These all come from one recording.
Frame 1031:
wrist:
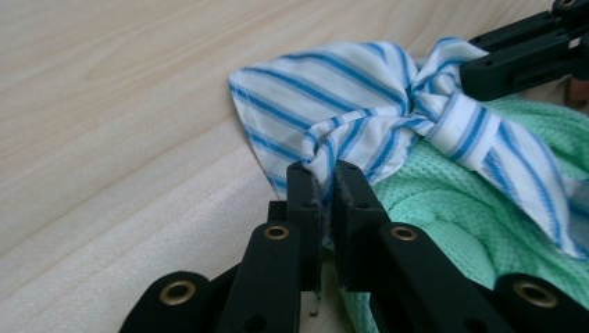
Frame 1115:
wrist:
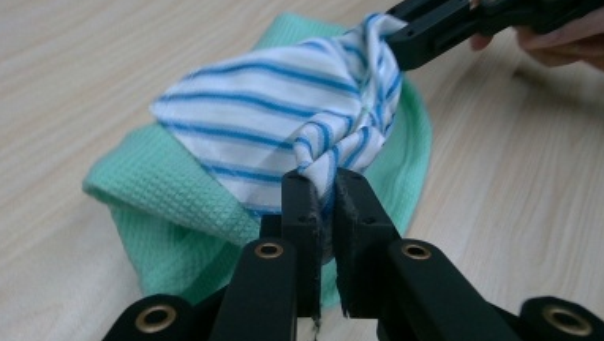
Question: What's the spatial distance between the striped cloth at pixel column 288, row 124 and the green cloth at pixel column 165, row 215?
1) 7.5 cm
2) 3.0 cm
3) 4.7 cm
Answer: 3

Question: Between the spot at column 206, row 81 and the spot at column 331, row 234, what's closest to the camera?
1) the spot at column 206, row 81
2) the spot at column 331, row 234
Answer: 2

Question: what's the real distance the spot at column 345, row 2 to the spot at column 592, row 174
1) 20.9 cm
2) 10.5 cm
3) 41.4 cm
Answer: 1

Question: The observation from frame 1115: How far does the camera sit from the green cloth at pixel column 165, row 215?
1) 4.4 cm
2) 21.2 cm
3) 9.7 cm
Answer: 3

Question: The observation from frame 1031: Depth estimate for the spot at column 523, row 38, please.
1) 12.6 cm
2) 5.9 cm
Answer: 1

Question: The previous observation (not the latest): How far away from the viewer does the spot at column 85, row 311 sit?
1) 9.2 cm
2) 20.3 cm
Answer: 1

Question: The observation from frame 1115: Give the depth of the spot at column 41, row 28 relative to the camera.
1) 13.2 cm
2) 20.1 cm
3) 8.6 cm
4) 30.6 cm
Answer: 2

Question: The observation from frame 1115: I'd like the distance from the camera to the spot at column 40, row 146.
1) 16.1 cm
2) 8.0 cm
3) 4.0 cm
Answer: 1

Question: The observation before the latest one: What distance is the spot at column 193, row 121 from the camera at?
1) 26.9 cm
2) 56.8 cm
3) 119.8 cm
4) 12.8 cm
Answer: 4

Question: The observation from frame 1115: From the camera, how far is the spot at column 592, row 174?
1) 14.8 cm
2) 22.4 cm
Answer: 2

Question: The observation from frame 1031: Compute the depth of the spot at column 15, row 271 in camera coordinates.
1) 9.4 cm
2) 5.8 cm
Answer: 1

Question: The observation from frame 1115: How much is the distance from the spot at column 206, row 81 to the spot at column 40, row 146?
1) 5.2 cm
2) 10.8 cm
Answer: 2

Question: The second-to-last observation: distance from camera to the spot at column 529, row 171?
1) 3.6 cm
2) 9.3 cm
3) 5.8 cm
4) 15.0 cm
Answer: 2

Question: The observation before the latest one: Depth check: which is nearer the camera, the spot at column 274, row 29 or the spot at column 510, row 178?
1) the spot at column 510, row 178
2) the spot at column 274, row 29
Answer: 1

